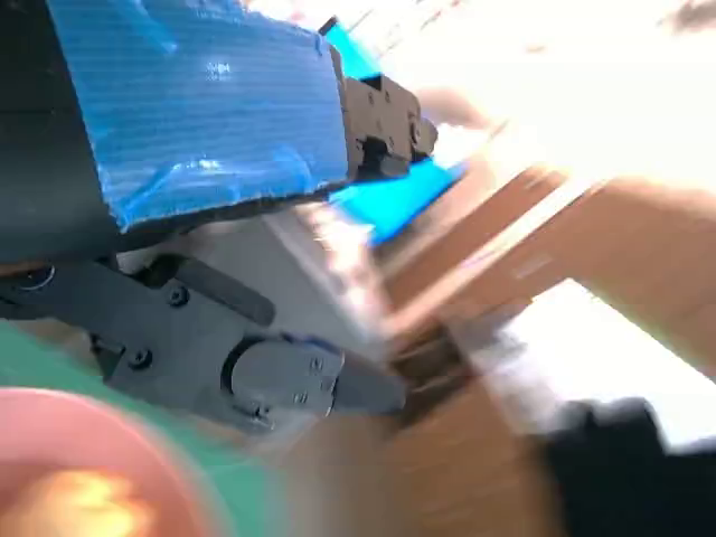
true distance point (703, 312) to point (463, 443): 1412 millimetres
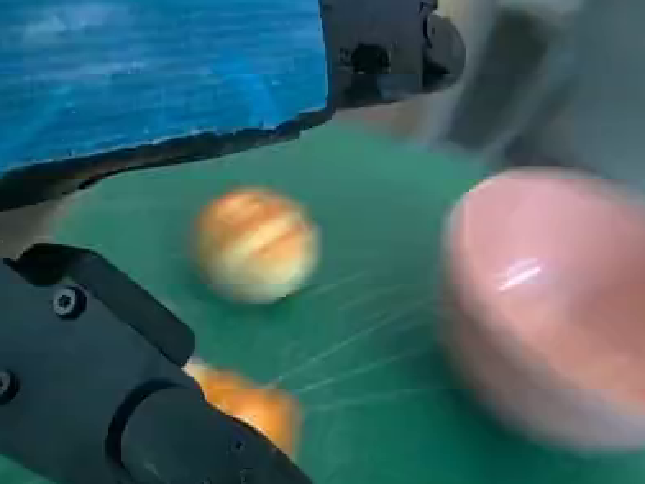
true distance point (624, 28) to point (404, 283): 801 millimetres
